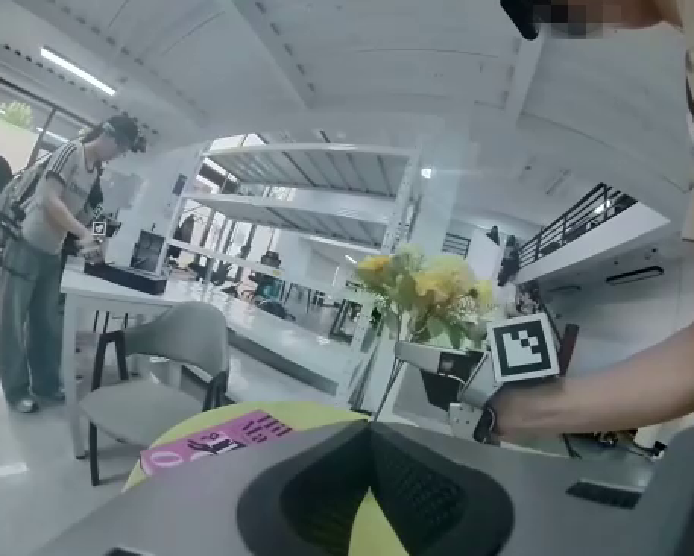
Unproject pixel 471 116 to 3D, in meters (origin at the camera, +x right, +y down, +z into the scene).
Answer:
(1.001, -1.396, 1.576)

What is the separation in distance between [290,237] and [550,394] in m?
7.975

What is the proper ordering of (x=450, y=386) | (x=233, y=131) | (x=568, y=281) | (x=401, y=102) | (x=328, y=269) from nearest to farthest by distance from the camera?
(x=450, y=386), (x=401, y=102), (x=233, y=131), (x=568, y=281), (x=328, y=269)

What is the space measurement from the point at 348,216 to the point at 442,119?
1352mm

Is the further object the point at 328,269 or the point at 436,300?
the point at 328,269

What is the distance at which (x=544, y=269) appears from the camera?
3962 mm

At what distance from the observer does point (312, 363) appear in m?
1.150

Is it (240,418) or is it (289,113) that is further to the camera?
(289,113)

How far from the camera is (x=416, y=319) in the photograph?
0.993ft

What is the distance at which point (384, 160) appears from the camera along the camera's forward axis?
1.353 metres

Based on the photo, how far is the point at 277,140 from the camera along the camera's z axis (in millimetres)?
6466

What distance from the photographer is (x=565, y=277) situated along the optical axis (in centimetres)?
369.2

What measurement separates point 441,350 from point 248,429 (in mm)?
352

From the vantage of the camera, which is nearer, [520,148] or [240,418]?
[240,418]

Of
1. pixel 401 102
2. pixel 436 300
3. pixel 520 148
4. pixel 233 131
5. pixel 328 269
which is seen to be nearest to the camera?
pixel 436 300

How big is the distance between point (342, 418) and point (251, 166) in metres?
2.181

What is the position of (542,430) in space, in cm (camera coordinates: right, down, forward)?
(19.0, 14.7, 14.7)

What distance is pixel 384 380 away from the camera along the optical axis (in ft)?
4.807

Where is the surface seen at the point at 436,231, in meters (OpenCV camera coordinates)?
(0.616, -0.332, 1.514)

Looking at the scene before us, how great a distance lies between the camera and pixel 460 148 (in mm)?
1553

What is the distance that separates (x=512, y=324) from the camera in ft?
0.633

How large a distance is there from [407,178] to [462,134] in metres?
0.960

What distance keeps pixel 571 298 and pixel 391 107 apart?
587.9 cm
